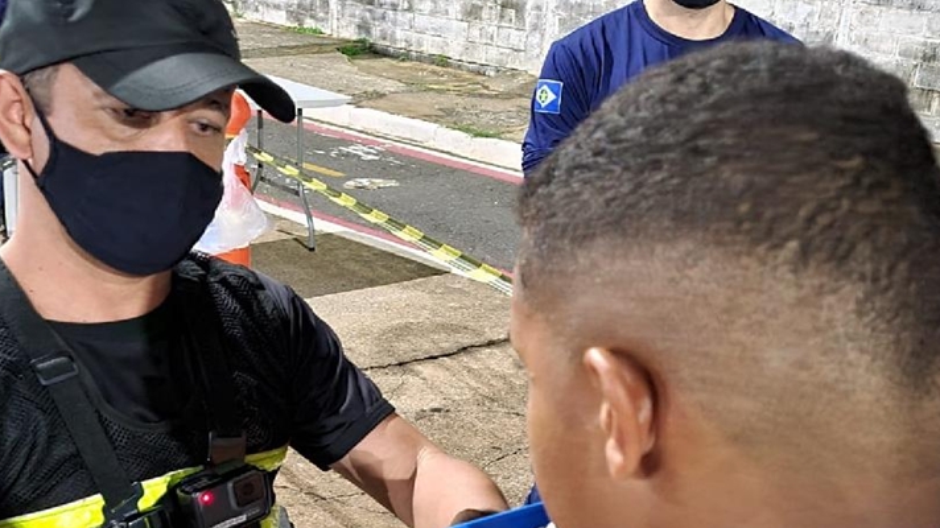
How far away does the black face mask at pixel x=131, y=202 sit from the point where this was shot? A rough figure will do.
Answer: about 139 centimeters
